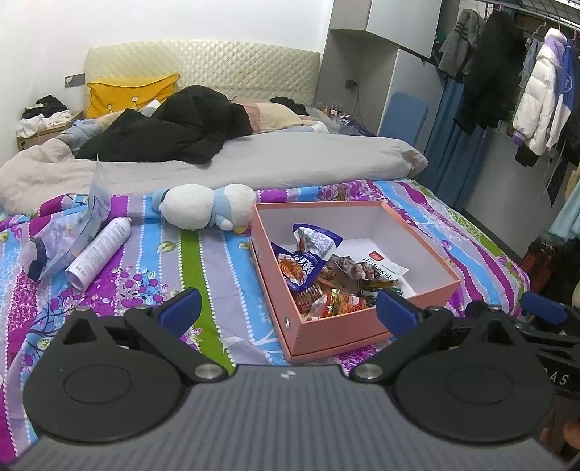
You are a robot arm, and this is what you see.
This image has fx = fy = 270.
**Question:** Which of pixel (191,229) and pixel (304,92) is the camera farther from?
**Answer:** pixel (304,92)

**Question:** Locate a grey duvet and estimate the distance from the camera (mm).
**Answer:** (276,163), 886 millimetres

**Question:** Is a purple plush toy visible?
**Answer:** Nope

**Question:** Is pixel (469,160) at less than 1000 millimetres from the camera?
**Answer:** Nope

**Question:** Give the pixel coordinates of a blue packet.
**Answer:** (306,266)

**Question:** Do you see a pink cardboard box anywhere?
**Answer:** Yep

